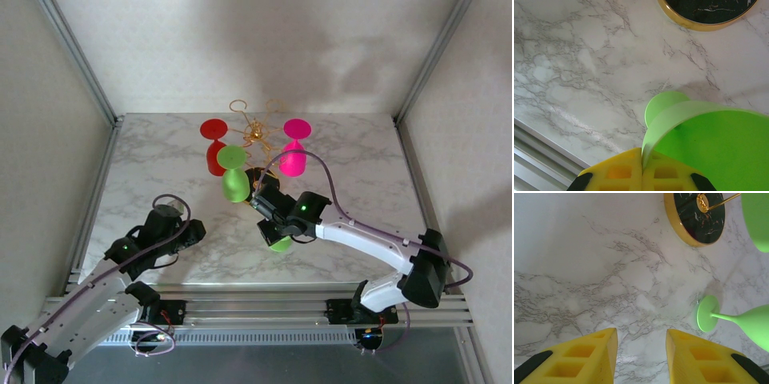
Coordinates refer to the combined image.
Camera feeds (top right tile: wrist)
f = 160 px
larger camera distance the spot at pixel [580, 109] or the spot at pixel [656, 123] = the spot at pixel [580, 109]
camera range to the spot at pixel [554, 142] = 24.6 cm
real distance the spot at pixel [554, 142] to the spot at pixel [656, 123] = 21.2 cm
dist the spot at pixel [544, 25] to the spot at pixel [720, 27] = 26.2 cm
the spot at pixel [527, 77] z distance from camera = 24.2 cm
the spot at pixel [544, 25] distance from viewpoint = 23.9 cm
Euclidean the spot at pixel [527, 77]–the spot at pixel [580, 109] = 9.7 cm
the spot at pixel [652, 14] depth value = 23.5 cm
